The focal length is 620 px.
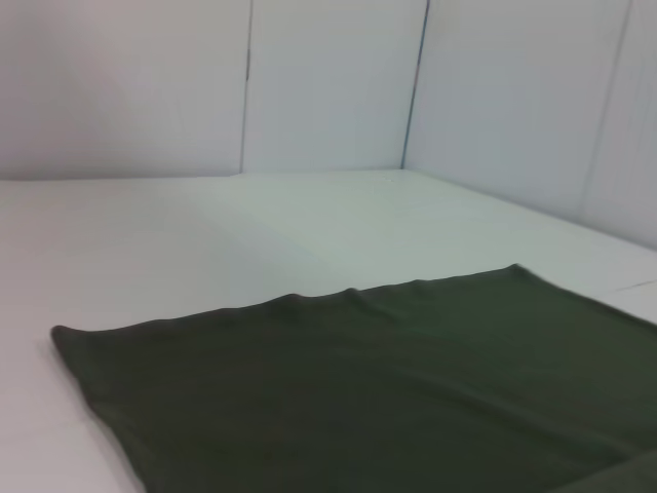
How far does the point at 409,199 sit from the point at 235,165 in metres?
0.295

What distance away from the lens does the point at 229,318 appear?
0.521m

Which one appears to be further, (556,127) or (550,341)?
(556,127)

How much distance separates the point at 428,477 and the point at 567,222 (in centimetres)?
76.1

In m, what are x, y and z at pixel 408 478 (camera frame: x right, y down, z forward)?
(0.048, 0.127, 0.352)

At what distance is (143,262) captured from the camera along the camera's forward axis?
628 mm

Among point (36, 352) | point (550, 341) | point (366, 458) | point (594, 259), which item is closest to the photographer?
point (366, 458)

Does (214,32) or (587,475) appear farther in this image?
(214,32)

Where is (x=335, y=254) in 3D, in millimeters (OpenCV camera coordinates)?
(16, 4, 723)

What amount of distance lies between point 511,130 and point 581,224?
205 millimetres

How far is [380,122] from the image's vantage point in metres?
1.218

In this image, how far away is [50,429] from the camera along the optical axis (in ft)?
1.180

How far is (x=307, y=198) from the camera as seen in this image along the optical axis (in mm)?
962

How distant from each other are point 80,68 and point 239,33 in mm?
250

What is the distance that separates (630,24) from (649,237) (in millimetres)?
314

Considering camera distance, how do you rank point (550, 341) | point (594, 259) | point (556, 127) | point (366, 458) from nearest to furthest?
point (366, 458), point (550, 341), point (594, 259), point (556, 127)

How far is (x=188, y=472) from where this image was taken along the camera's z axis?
33.4cm

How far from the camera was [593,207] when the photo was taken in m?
0.994

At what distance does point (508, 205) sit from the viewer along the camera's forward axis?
107.8 centimetres

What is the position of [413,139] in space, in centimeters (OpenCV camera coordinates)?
(18.6, -22.7, 127.1)

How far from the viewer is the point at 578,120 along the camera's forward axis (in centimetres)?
99.9

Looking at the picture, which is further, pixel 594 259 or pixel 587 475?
pixel 594 259

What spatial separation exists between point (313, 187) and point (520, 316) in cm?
50.6
